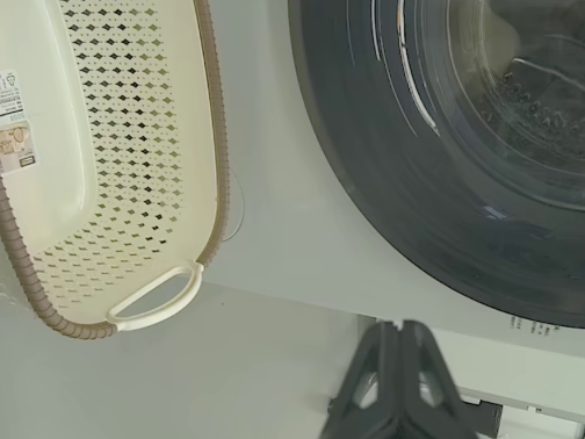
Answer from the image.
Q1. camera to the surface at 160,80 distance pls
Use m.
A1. The camera is 0.515 m from the surface at 160,80.

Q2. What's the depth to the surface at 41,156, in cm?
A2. The surface at 41,156 sits about 54.5 cm away.

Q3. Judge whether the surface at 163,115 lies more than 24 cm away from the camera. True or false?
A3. true

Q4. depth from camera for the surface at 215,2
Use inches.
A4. Roughly 20.1 in.

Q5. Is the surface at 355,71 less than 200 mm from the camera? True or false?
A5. false

